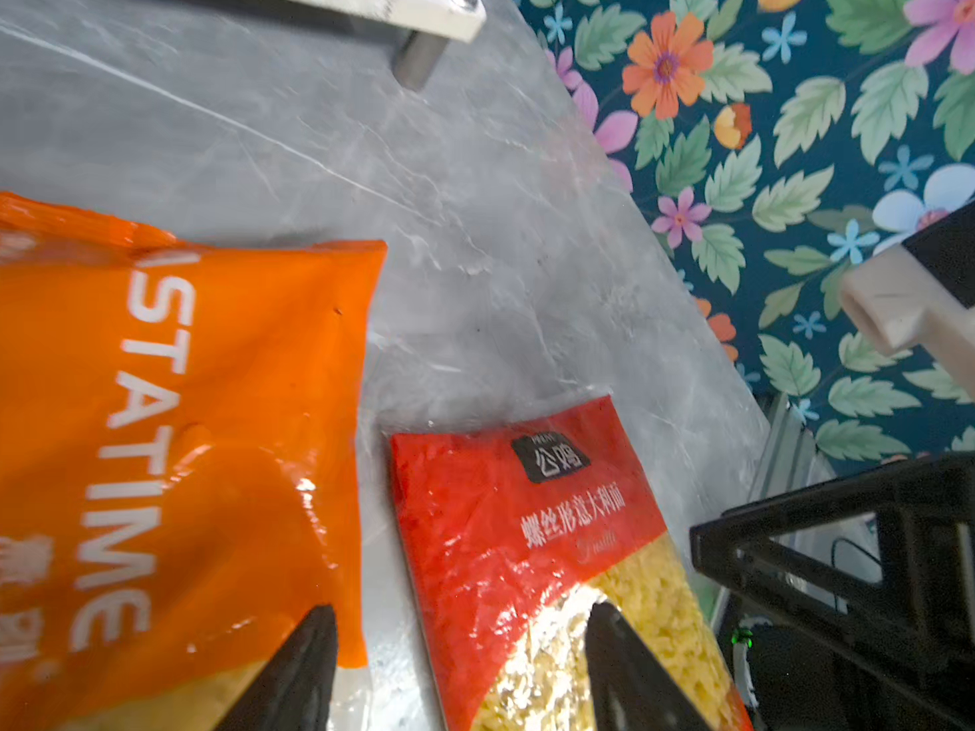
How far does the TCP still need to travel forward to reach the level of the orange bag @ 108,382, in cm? Approximately 4.9 cm.
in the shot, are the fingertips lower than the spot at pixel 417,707 No.
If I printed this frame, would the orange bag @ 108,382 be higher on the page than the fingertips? Yes.
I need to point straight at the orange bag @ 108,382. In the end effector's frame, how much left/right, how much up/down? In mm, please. It's 102 mm to the left and 29 mm up.
